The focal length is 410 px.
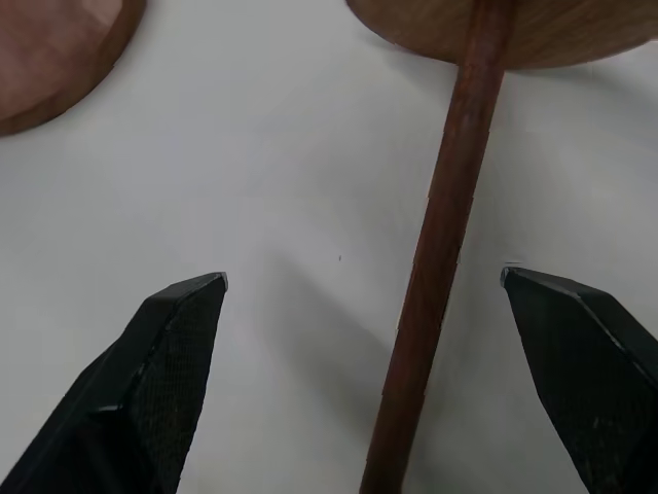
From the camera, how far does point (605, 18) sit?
0.101 meters

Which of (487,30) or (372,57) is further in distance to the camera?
(372,57)

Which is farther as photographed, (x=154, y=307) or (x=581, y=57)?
(x=581, y=57)

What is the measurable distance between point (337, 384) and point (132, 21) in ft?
0.519

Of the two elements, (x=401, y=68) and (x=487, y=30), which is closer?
(x=487, y=30)

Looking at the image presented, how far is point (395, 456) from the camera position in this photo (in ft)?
0.303

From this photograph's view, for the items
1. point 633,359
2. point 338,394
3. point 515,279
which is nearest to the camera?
point 633,359

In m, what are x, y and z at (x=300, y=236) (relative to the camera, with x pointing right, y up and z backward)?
(-0.008, 0.004, -0.141)

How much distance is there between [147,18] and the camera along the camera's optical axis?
16.1 centimetres

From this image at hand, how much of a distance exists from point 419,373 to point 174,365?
5.3 cm

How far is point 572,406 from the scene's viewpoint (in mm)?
74

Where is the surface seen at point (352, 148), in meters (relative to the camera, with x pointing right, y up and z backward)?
(0.010, 0.035, -0.146)

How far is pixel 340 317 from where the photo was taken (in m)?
0.134

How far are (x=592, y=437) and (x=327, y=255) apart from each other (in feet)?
0.292

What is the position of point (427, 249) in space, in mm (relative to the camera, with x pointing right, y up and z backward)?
(24, -1, -93)

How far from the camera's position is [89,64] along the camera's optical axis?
0.154 meters

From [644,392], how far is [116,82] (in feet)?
0.603

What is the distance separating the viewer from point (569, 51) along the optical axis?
0.370 feet

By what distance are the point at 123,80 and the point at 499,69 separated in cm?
13.8

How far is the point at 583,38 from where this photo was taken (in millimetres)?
108

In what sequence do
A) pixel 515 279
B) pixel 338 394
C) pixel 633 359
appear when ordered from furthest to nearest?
pixel 338 394 > pixel 515 279 > pixel 633 359

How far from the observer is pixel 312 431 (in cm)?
12.5
